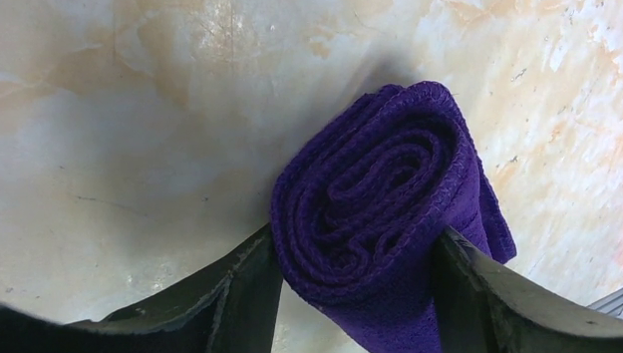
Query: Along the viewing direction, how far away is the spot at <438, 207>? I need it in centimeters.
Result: 12.8 cm
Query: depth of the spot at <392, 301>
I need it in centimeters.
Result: 12.9 cm
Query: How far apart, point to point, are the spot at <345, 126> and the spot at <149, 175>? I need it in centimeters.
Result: 6.1 cm
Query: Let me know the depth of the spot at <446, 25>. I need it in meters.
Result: 0.153 m
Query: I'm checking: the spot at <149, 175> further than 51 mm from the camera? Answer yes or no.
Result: yes
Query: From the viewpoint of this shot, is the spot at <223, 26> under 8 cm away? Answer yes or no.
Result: no
